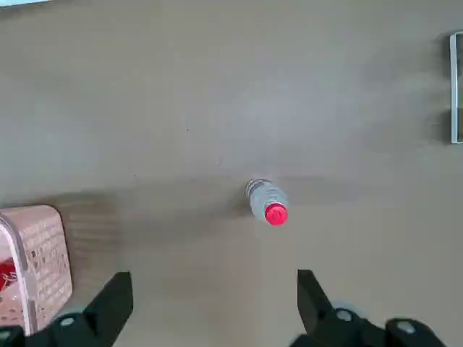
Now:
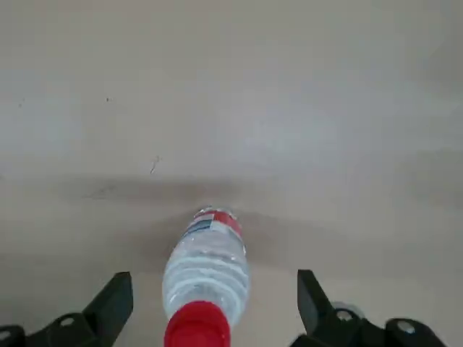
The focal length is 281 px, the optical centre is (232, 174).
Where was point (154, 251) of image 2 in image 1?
[230, 208]
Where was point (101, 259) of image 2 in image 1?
[202, 218]
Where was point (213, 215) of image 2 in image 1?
[260, 180]
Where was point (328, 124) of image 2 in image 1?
[313, 119]
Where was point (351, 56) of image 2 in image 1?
[319, 78]
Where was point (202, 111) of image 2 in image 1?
[242, 126]
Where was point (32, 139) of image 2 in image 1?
[152, 160]
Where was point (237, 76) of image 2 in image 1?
[258, 103]
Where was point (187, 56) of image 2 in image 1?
[227, 97]
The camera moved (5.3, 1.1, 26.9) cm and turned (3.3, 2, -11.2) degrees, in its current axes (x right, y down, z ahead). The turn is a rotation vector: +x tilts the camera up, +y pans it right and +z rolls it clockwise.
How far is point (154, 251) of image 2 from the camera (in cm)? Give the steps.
Same point in image 1: (230, 208)
Lens distortion: small
With the camera's turn undone = (230, 208) rotated by (-3.3, -2, 11.2) degrees = (212, 222)
Parallax in x = 212 − 154 = 58 px
Pixels from centre = 212 − 232 = -20 px
Depth = (focal length × move right − pixels from centre × move ahead) ÷ parallax = (281 × 5.3 − (-20) × 26.9) ÷ 58 = (1489.3 − (-538)) ÷ 58 = 2027.3 ÷ 58 = 35.0 cm
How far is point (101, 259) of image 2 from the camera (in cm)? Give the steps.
Same point in image 1: (202, 218)
Lens distortion: small
With the camera's turn undone = (202, 218) rotated by (-3.3, -2, 11.2) degrees = (182, 227)
Parallax in x = 182 − 101 = 81 px
Pixels from centre = 182 − 232 = -50 px
Depth = (focal length × move right − pixels from centre × move ahead) ÷ parallax = (281 × 5.3 − (-50) × 26.9) ÷ 81 = (1489.3 − (-1345)) ÷ 81 = 2834.3 ÷ 81 = 35.0 cm
